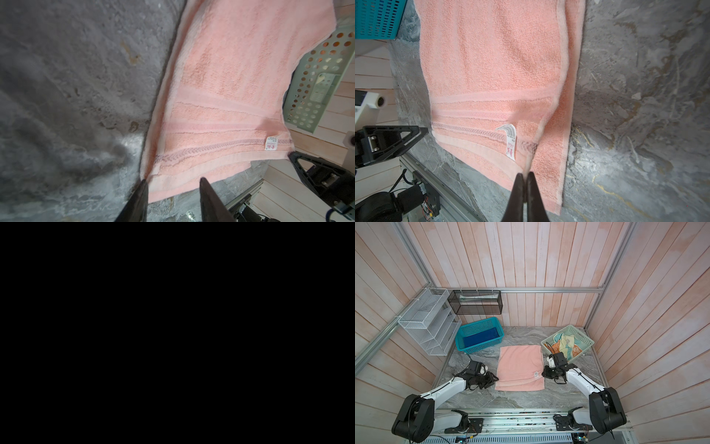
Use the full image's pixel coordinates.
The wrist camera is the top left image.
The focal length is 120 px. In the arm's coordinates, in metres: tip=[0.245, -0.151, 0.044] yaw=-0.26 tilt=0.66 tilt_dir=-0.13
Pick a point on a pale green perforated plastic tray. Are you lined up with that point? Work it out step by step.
Pale green perforated plastic tray: pixel (305, 107)
Spot straight below the gripper: (157, 166)
Offset right in the picture ≈ 0.437 m
Offset up in the picture ≈ -0.028 m (measured parallel to the ground, though from here the point appears above the landing spot)
Picture right, in the arm's axes = (cos(yaw), sin(yaw)) = (cos(-0.26), sin(-0.26)) = (0.966, -0.257)
Picture up, in the arm's axes = (-sin(yaw), cos(yaw)) = (0.257, 0.966)
Move = offset right · picture right + offset up · picture up = 0.437 · (0.966, -0.257) + (-0.028) · (0.257, 0.966) = (0.415, -0.139) m
Target = tip + move = (0.245, -0.151) + (0.415, -0.139) = (0.660, -0.290) m
Distance to move = √(0.415² + (-0.139)²) = 0.438 m
Lined up (within 0.02 m)? 0.438 ≥ 0.02, so no
